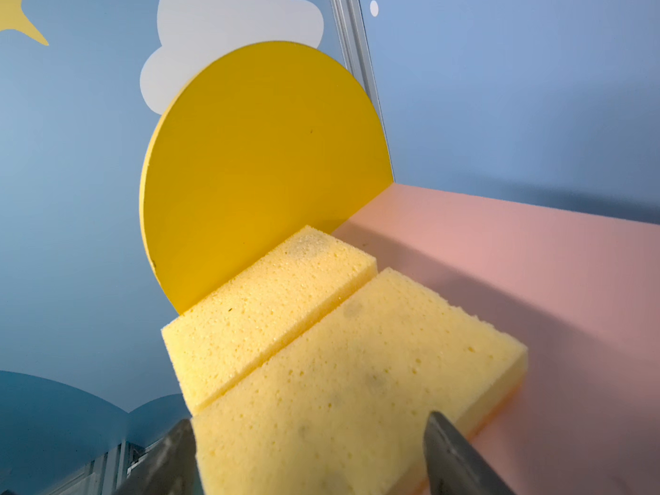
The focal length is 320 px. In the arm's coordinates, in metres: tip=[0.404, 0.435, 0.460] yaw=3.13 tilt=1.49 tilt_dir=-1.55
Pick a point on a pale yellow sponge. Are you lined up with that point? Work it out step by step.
Pale yellow sponge: at (311, 452)
Where the gripper would land if lowered vertically: (318, 467)
Gap right in the picture ≈ -0.002 m
Gap up in the picture ≈ 0.005 m
Picture right, in the arm's axes = (cos(yaw), sin(yaw)) = (cos(3.13), sin(3.13)) = (-1.000, 0.012)
Picture up, in the arm's axes = (-sin(yaw), cos(yaw)) = (-0.012, -1.000)
Move = gap right × picture right + gap up × picture up = -0.002 × (-1.000, 0.012) + 0.005 × (-0.012, -1.000) = (0.002, -0.005) m
Target = tip + move = (0.404, 0.435) + (0.002, -0.005) = (0.406, 0.430) m
Length of the move = √(0.002² + (-0.005)²) = 0.005 m
Lined up (within 0.02 m)? 0.005 < 0.02, so yes
